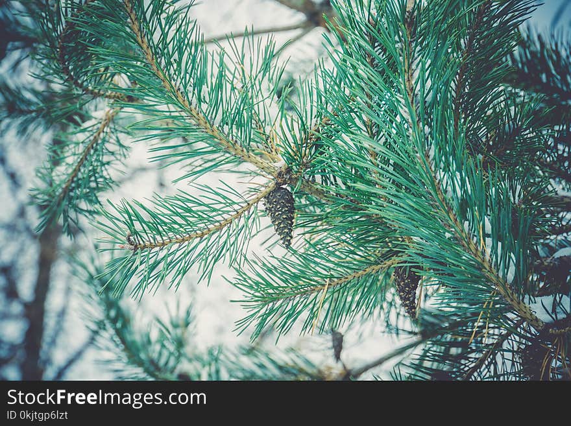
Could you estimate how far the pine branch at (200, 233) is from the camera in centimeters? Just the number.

29.3

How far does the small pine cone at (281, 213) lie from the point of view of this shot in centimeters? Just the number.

27.6

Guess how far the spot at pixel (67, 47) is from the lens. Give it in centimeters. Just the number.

33.7

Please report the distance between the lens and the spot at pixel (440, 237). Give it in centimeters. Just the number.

23.7

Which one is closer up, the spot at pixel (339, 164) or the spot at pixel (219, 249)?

spot at pixel (339, 164)

